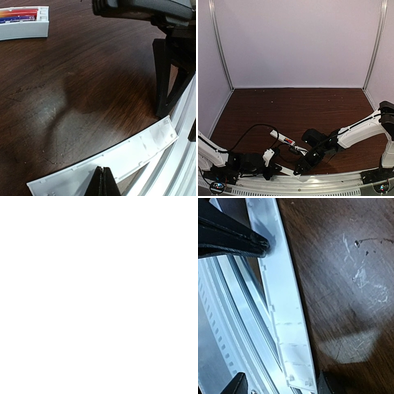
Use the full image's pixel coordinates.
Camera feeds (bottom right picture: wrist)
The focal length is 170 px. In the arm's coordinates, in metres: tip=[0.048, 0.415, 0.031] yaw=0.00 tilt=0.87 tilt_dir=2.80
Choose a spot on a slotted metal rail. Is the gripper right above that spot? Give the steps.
Slotted metal rail: at (212, 321)
Spot straight below the gripper: (302, 370)
Offset right in the picture: about -0.150 m
Offset up in the picture: about -0.004 m
Picture right, in the arm's axes = (cos(yaw), sin(yaw)) = (cos(0.00), sin(0.00)) = (1.000, 0.000)
Picture up, in the arm's axes = (-sin(yaw), cos(yaw)) = (0.000, 1.000)
Move = offset right * picture right + offset up * picture up = -0.150 * (1.000, 0.000) + (-0.004) * (0.000, 1.000) = (-0.150, -0.004) m
New position = tip + move = (0.048, 0.415) + (-0.150, -0.004) = (-0.102, 0.411) m
Distance to move = sqrt((-0.150)^2 + (-0.004)^2) = 0.150 m
Lined up (within 0.02 m)? 0.150 >= 0.02, so no
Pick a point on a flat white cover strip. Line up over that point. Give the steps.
Flat white cover strip: at (280, 290)
Spot straight below the gripper: (302, 370)
Offset right in the picture: about -0.017 m
Offset up in the picture: about 0.050 m
Picture right, in the arm's axes = (cos(yaw), sin(yaw)) = (cos(0.00), sin(0.00)) = (1.000, 0.000)
Picture up, in the arm's axes = (-sin(yaw), cos(yaw)) = (0.000, 1.000)
Move = offset right * picture right + offset up * picture up = -0.017 * (1.000, 0.000) + 0.050 * (0.000, 1.000) = (-0.017, 0.050) m
New position = tip + move = (0.048, 0.415) + (-0.017, 0.050) = (0.031, 0.465) m
Distance to move = sqrt((-0.017)^2 + 0.050^2) = 0.053 m
Lined up before moving (within 0.02 m)? 0.053 >= 0.02, so no
